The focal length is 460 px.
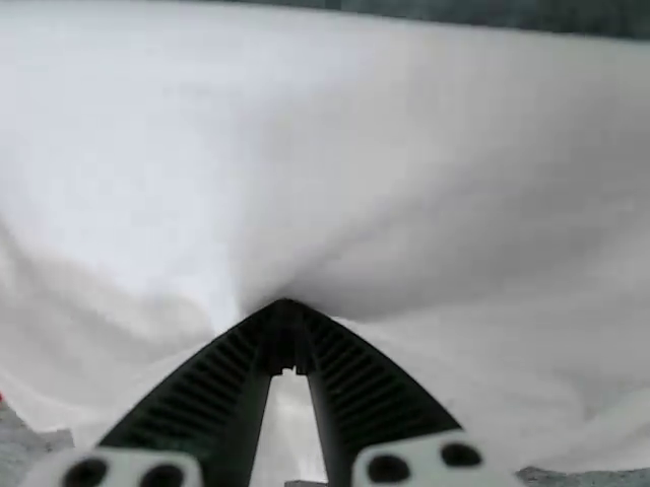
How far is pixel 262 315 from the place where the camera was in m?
0.123

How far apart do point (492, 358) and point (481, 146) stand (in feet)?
0.222

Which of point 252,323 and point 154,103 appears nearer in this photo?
point 154,103

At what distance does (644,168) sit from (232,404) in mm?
97

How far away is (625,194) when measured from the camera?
0.100 m

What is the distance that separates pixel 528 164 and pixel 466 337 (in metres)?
0.054

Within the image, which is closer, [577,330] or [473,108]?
[473,108]

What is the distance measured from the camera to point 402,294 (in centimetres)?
12.2

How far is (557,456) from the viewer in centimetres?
16.0

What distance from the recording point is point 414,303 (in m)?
0.124

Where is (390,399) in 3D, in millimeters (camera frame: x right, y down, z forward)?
(16, 32, 93)

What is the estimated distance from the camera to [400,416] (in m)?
0.088

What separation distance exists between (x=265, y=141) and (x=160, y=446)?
0.207ft

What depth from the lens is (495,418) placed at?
0.495 feet

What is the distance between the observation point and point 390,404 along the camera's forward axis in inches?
3.60

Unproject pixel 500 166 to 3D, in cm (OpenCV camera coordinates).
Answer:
(4.0, -1.6, 9.9)

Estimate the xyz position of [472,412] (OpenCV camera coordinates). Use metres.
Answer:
(0.052, 0.056, 0.150)

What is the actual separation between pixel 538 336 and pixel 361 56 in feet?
0.294

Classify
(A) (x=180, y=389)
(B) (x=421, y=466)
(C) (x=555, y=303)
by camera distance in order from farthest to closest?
1. (C) (x=555, y=303)
2. (A) (x=180, y=389)
3. (B) (x=421, y=466)

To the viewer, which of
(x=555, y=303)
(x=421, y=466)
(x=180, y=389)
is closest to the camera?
(x=421, y=466)

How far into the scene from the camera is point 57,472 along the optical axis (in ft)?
0.234

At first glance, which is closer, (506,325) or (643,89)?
(643,89)

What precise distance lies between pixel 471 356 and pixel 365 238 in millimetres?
52
